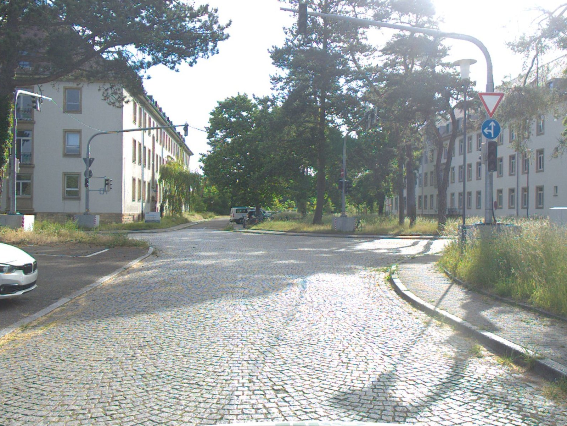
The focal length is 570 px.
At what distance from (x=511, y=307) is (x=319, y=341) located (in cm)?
375

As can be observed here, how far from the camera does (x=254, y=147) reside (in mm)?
55670

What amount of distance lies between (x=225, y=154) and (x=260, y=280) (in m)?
44.5

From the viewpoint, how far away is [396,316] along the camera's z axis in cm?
888

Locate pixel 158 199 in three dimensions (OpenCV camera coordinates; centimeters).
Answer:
(-1537, -157, 7051)

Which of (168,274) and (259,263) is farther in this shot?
(259,263)

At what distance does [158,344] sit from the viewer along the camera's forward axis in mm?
6730

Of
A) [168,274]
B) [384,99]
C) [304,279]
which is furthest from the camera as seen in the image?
[384,99]

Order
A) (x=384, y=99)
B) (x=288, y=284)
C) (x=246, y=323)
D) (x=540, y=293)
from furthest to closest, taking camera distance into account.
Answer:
(x=384, y=99) → (x=288, y=284) → (x=540, y=293) → (x=246, y=323)

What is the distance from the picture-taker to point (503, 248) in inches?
444

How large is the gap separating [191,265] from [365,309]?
7806 millimetres

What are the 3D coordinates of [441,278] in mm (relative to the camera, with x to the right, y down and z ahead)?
(3656, 1435, 13176)

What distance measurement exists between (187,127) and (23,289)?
3176cm

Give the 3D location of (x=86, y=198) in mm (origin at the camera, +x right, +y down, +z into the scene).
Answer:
(-13578, -947, 39651)

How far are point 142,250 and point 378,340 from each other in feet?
48.8

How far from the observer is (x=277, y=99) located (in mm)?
46501

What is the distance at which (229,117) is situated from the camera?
5825 cm

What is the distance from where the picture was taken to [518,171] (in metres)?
61.6

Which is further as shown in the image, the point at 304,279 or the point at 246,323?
the point at 304,279

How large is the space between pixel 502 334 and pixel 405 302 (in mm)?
3280

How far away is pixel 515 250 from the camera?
34.9ft

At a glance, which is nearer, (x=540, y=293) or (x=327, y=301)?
(x=540, y=293)

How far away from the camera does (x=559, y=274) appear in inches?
356
